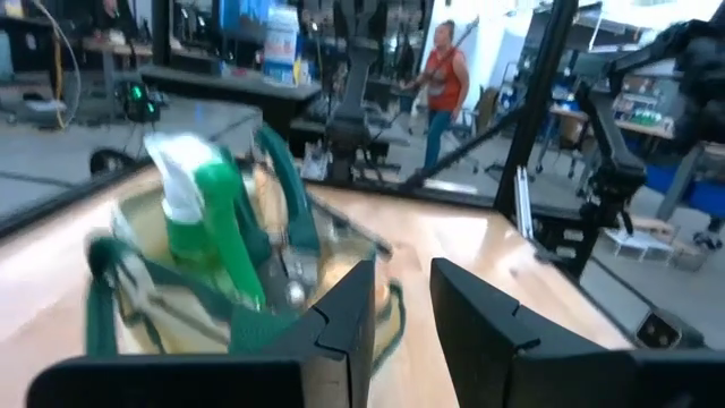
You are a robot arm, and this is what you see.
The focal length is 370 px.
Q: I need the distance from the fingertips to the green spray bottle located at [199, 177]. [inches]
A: 3.7
